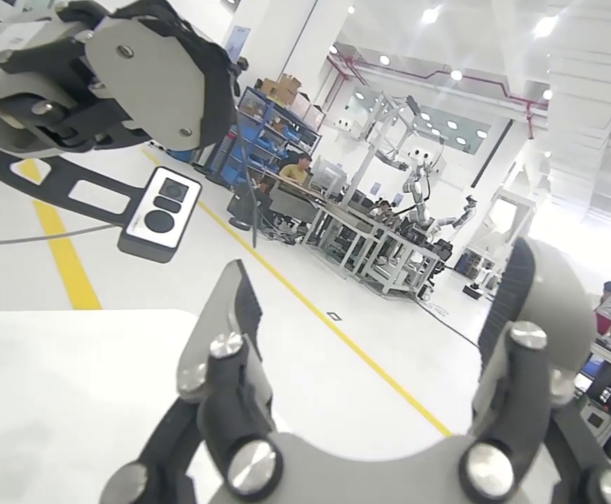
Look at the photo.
Based on this photo, what's the distance between the surface at 524,187 and the surface at 131,266?
[1] 3397 centimeters [2] 362 centimeters [3] 1611 centimeters [4] 764 centimeters
[4] 764 centimeters

With the surface at 26,454 as zero, what's the depth of the surface at 524,187?
[1] 600 centimeters [2] 1313 centimeters
[1] 600 centimeters

Find the depth of the surface at 538,99.
[1] 543 centimeters [2] 850 centimeters [3] 347 centimeters
[1] 543 centimeters

Which of the surface at 131,266 or the surface at 221,269 is the shorter distance from the camera?
[1] the surface at 221,269 [2] the surface at 131,266
[2] the surface at 131,266

Can you tell how far the surface at 320,221 is from the camera?
[1] 223 centimeters [2] 457 centimeters [3] 319 centimeters
[2] 457 centimeters

I want to know how far the surface at 525,0 is from the camera.
[1] 400 centimeters [2] 728 centimeters
[1] 400 centimeters

